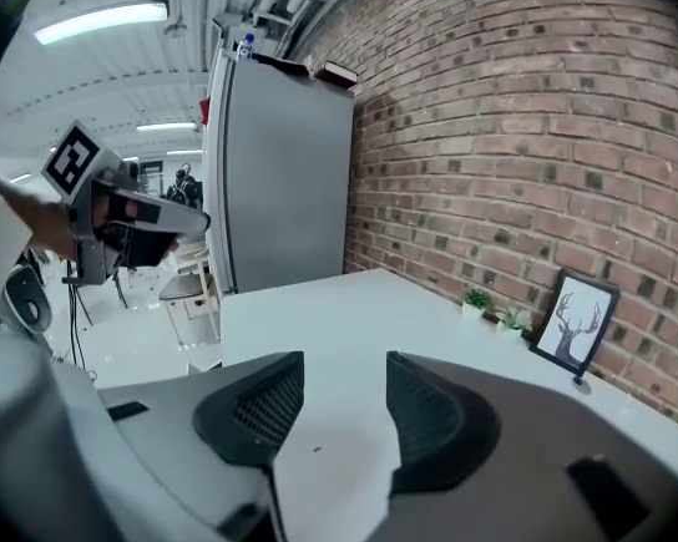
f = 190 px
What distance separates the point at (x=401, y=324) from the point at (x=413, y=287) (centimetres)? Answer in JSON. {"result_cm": 23}
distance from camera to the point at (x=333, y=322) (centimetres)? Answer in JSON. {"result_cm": 44}
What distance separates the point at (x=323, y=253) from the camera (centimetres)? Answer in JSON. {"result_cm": 83}
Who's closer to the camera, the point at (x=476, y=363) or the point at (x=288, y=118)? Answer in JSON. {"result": "point at (x=476, y=363)"}
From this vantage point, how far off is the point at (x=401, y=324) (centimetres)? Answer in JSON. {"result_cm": 44}
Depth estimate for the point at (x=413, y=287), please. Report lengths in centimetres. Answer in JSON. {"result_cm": 64}
